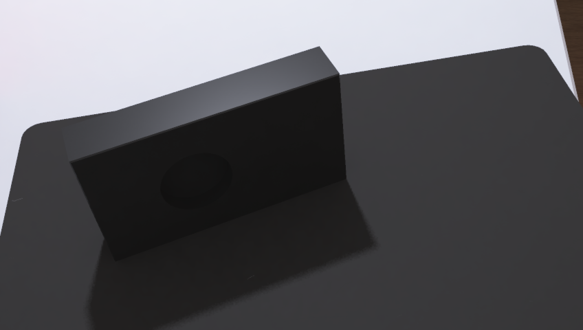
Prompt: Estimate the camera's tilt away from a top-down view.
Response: roughly 45 deg

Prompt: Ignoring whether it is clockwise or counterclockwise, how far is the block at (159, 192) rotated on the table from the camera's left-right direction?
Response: roughly 21 deg

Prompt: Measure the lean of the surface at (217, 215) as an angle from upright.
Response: roughly 0 deg

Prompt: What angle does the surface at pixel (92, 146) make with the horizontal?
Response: roughly 0 deg

